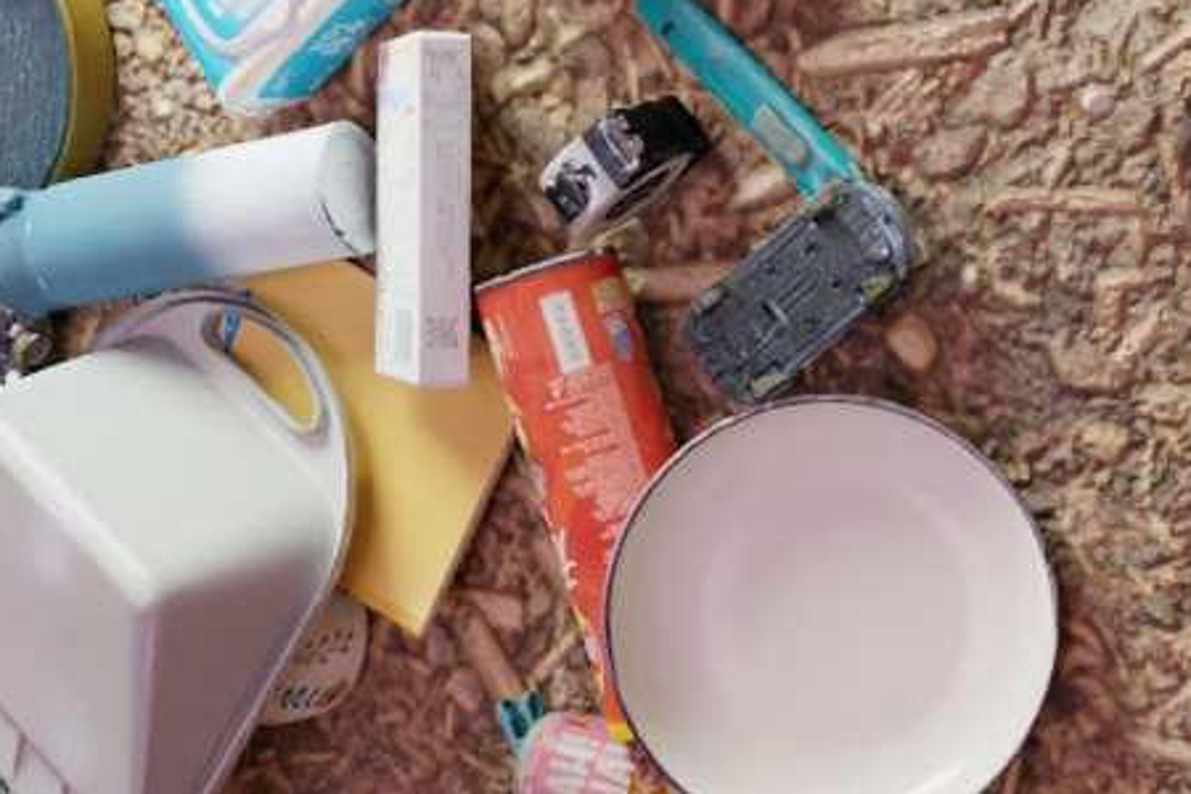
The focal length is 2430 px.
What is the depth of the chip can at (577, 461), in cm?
109.1
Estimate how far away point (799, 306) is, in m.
1.021
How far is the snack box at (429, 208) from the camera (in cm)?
110.7
